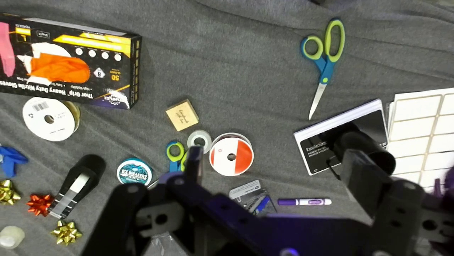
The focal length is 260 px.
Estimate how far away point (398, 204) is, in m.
0.095
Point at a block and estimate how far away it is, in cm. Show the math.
Position in the image: (183, 115)
Edge pixels: (176, 104), (188, 127)
Apparent size = √((188 - 176)² + (127 - 104)²) = 26 px
True size ≈ 5.4 cm
Distance = focal length · true size / apparent size = 260 · 5.4 / 26 = 54.0 cm
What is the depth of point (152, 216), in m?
0.111
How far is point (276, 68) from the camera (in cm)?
52.5
